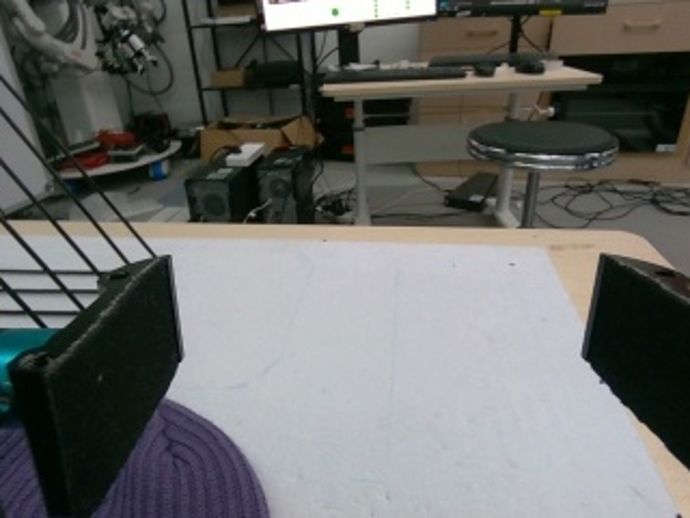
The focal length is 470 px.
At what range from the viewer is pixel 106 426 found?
69mm

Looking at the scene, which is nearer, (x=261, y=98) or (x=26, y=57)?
(x=26, y=57)

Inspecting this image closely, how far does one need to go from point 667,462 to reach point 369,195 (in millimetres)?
2226

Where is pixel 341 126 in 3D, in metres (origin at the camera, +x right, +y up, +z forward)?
(-0.022, 0.814, 2.873)

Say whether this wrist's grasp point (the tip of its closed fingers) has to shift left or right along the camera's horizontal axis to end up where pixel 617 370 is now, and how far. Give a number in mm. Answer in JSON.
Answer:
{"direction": "right", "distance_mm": 45}

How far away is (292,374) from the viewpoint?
0.924 ft

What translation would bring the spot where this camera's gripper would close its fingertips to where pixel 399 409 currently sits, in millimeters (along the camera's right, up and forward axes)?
(24, -75, 141)

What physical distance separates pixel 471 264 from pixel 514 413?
0.538ft

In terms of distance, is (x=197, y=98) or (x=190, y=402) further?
(x=197, y=98)

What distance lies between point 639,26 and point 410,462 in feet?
8.101

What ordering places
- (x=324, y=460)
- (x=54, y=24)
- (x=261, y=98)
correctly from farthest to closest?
(x=261, y=98) > (x=54, y=24) > (x=324, y=460)

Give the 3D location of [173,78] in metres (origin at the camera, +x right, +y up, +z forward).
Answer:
(-1.195, 1.255, 3.215)

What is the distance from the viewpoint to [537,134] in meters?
1.065

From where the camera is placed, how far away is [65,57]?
2429 mm

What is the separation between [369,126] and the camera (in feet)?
8.902

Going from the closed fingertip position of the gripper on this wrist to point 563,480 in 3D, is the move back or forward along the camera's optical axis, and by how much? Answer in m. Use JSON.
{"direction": "forward", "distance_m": 0.100}

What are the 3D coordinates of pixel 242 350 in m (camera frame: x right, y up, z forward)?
(-0.067, -0.060, 0.305)

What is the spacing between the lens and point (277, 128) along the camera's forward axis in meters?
2.646

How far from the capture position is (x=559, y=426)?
23.9 centimetres

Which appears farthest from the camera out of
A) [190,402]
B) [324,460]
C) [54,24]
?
[54,24]

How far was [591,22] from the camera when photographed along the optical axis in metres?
2.073

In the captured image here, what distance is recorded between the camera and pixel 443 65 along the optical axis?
5.361 feet

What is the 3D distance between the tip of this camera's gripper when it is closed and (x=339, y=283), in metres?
0.263

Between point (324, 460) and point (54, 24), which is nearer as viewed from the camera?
point (324, 460)

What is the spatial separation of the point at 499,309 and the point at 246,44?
3.274 m

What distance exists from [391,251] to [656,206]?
7.204 ft

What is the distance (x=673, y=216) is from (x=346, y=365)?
2.253 meters
